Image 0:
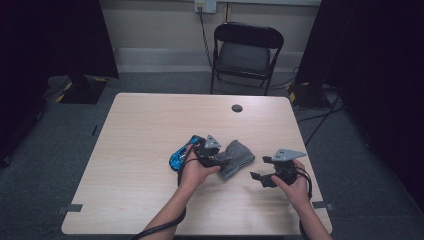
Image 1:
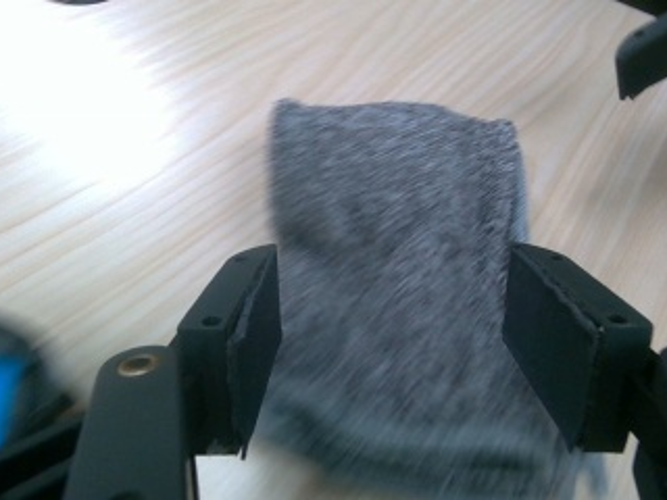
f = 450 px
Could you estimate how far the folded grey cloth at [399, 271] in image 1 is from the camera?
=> 0.154 m.
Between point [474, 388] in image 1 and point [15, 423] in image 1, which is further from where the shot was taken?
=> Point [474, 388] in image 1.
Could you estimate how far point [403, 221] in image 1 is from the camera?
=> 0.161 m.
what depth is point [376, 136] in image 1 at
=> 0.170 m.
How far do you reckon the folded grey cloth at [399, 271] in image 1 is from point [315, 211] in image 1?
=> 0.036 m.
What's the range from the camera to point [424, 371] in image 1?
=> 0.131 m.
